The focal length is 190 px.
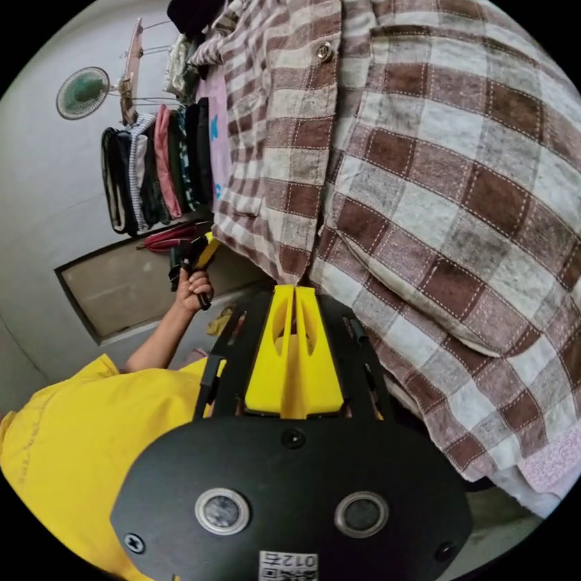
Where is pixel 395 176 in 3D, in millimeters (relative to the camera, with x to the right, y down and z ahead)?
(69, -74, 103)

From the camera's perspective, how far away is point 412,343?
0.410 ft

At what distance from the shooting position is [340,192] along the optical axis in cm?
13.9

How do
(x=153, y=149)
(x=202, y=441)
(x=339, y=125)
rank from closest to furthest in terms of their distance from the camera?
1. (x=202, y=441)
2. (x=339, y=125)
3. (x=153, y=149)

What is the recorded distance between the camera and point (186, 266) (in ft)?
1.304

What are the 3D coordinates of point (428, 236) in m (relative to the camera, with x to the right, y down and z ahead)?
(0.085, -0.032, 0.099)

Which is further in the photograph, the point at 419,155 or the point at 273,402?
the point at 419,155

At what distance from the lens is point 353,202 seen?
13.3cm

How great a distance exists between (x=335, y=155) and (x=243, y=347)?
0.158 metres

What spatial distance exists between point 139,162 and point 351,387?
0.720 metres

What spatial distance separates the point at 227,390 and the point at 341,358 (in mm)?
45

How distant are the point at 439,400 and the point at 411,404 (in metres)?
0.036

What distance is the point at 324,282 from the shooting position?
0.182m

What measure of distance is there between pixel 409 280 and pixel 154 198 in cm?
72.5

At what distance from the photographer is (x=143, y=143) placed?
37.1 cm

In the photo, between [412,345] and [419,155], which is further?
[412,345]

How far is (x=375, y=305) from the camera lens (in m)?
0.144

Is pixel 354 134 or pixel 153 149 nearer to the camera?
pixel 354 134

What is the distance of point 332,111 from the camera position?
117mm

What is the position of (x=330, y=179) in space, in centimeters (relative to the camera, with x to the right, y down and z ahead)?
(3.5, -9.4, 14.8)

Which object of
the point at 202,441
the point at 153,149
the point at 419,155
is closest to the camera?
the point at 202,441

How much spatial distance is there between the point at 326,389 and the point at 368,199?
12.3cm

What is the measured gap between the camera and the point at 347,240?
147 millimetres
